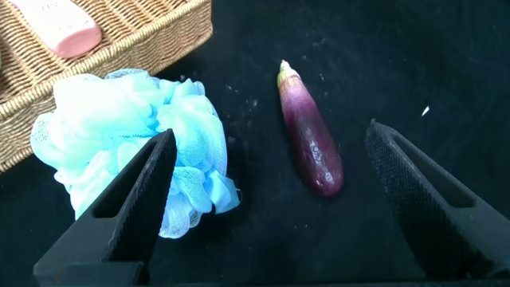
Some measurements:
The width of the purple eggplant is 3.8 centimetres.
Tip to tip, the purple eggplant measures about 16.0 centimetres.
Between the purple eggplant and the blue pouf, the one that comes first in depth is the blue pouf.
